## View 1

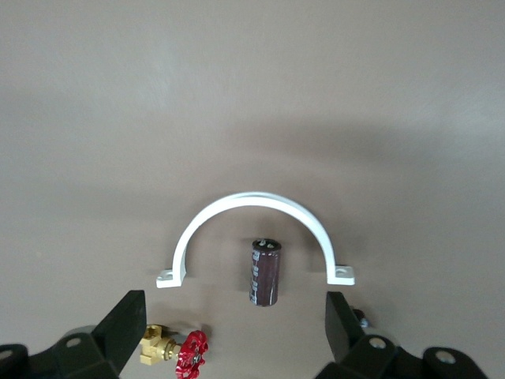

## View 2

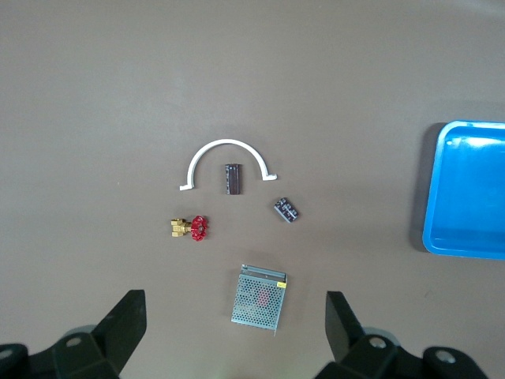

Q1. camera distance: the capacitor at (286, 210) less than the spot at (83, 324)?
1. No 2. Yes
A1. 2

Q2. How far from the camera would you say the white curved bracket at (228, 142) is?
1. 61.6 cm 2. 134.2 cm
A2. 1

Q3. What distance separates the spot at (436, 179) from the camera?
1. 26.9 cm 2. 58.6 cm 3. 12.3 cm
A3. 2

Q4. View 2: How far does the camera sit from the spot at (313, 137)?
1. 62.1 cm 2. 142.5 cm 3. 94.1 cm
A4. 1

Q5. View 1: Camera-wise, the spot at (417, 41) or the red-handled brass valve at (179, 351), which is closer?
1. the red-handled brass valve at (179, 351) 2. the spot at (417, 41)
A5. 2

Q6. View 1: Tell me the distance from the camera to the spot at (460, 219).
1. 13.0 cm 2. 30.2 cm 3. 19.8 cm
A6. 2

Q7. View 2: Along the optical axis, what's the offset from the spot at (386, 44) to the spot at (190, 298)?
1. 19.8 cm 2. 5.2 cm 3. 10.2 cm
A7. 3

